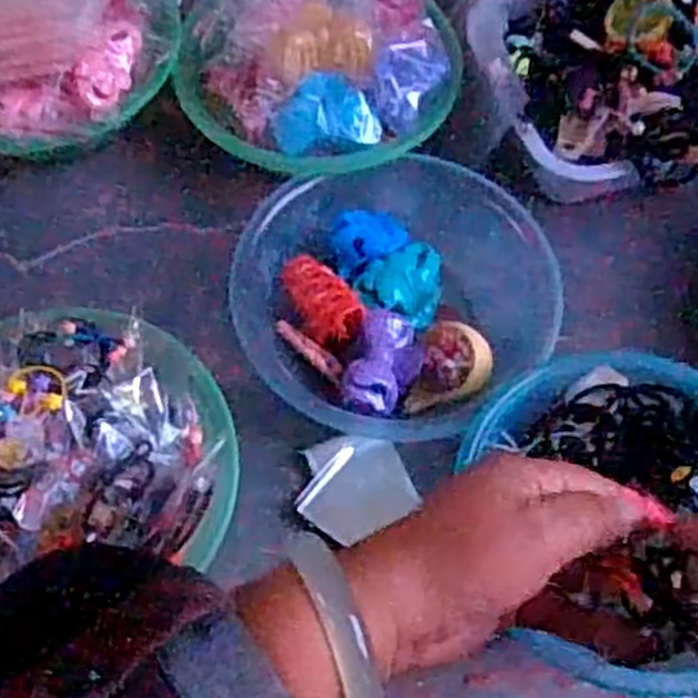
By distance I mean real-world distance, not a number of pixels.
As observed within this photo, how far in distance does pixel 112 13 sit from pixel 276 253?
24.5 centimetres

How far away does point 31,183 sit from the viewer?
736mm

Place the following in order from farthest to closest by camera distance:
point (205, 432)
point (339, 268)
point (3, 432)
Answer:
1. point (339, 268)
2. point (205, 432)
3. point (3, 432)

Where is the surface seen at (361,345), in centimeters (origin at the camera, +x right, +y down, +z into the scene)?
(0.9, -0.2, 67.1)

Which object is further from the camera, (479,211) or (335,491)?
(479,211)

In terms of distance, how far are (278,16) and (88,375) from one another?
36.8 centimetres

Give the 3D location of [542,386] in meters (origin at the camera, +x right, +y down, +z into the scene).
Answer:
(0.138, 0.028, 0.640)

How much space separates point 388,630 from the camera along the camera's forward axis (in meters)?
0.31

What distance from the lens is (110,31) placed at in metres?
0.72

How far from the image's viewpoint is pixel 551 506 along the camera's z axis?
328mm

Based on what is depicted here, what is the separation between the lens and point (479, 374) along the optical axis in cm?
67.0

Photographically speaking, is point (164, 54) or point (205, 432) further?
point (164, 54)

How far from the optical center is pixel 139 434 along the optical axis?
0.57m

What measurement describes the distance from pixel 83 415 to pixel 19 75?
31.3 centimetres

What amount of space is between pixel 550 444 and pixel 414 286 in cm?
16.7

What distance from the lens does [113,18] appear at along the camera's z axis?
73.1 centimetres

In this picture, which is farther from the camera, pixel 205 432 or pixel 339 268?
pixel 339 268

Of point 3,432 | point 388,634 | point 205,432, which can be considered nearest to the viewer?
point 388,634

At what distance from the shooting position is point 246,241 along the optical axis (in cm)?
70.3

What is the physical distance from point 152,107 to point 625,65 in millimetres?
384

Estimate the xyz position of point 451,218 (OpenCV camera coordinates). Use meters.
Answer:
(0.083, -0.106, 0.734)

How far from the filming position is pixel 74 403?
0.56m

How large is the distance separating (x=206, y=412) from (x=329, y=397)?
11.2 centimetres
